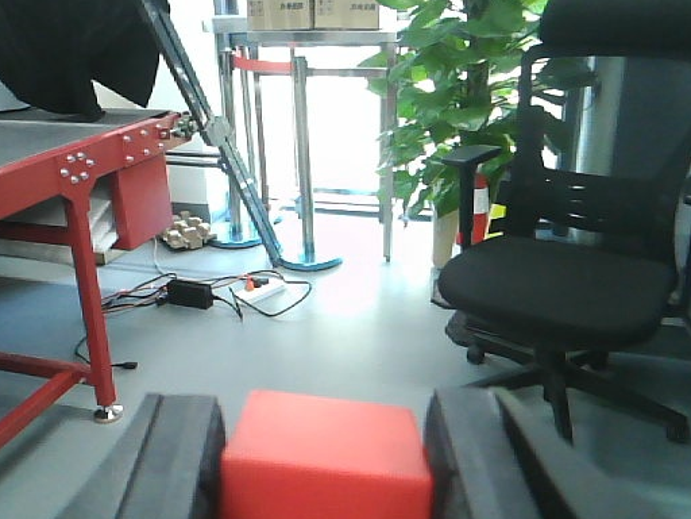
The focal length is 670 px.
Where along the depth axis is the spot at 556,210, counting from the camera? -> The depth is 182 cm.
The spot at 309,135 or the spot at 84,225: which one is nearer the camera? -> The spot at 84,225 is nearer the lens.
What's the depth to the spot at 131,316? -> The camera is 238 cm from the spot at 131,316.
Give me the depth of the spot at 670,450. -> 167 cm from the camera.
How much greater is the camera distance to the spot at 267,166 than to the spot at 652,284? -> by 131 cm
